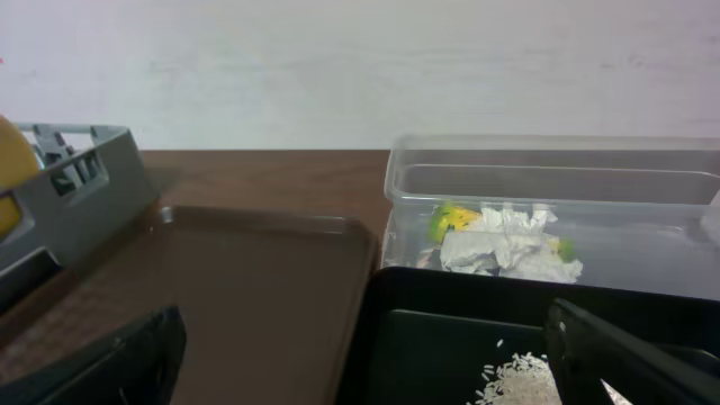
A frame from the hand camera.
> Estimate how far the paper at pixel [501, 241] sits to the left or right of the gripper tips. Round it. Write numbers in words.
thirteen centimetres to the right
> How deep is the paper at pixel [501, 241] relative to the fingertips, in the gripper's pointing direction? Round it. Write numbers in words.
twenty-one centimetres
